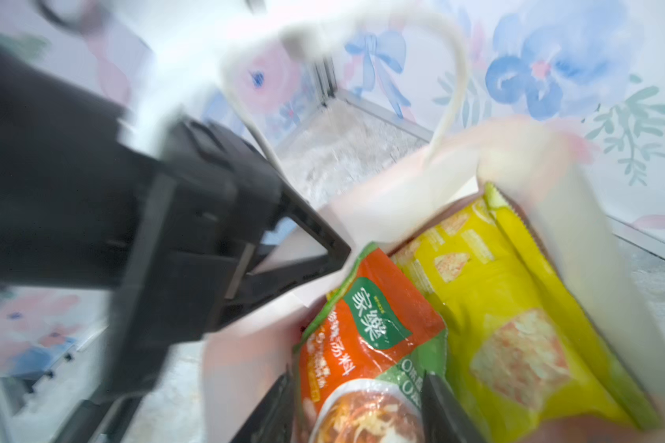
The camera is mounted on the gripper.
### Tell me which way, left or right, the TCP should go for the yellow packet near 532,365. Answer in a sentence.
With the gripper as reference, the yellow packet near 532,365 sits to the right.

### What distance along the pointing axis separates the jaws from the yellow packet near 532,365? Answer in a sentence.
To be level with the yellow packet near 532,365, the gripper must still advance 1.4 centimetres.

